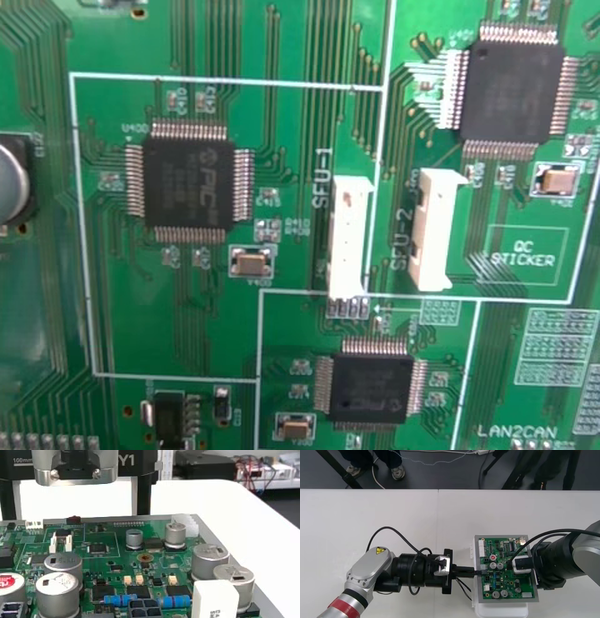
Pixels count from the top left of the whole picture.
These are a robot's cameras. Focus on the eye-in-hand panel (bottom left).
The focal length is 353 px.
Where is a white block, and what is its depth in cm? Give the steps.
Pixel: (213, 608)
Endpoints: (190, 614), (235, 617)
Span in the image = sqrt((235 - 190)^2 + (617 - 614)^2) = 45 px
Real span ≈ 1.7 cm
Distance = focal length * real span / span in the image = 353 * 1.7 / 45 = 13.3 cm
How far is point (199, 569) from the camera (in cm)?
17.5
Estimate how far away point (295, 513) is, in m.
2.306
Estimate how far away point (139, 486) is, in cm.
27.6
